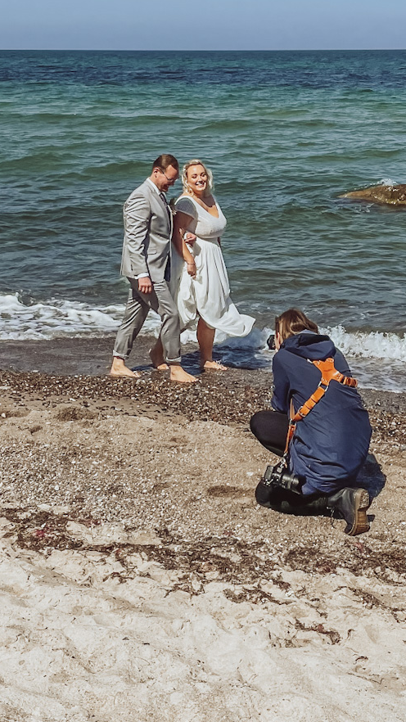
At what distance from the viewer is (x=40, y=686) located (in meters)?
4.04

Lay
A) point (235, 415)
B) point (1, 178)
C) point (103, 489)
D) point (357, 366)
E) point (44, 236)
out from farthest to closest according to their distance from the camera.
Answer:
point (1, 178)
point (44, 236)
point (357, 366)
point (235, 415)
point (103, 489)

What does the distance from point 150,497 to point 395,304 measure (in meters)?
5.50

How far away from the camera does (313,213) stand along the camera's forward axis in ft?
51.7

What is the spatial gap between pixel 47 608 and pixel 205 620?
77 cm

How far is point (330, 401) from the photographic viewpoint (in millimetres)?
5580

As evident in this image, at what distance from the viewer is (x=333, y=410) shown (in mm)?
5586

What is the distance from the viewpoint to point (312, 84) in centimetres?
5024

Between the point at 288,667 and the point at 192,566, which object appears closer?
the point at 288,667

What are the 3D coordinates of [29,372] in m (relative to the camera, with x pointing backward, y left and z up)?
(-8.69, 1.59, -0.10)

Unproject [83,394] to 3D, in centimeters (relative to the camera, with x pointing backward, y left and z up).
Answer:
(-794, 100, -28)

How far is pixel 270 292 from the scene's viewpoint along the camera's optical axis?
37.1 ft

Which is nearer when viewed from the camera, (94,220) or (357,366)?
(357,366)

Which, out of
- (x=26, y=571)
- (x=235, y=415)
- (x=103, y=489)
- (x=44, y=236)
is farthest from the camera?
(x=44, y=236)

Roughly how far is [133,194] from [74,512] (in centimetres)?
310

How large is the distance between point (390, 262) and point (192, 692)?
30.7ft

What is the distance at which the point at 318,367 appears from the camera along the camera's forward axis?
5614 mm

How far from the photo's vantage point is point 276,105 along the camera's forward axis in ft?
118

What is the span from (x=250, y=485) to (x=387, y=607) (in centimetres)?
159

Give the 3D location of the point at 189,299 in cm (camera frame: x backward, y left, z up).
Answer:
(-855, 12, 57)

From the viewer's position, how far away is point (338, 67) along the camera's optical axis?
253ft

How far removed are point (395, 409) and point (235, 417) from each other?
4.61 ft

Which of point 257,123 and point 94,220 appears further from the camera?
point 257,123
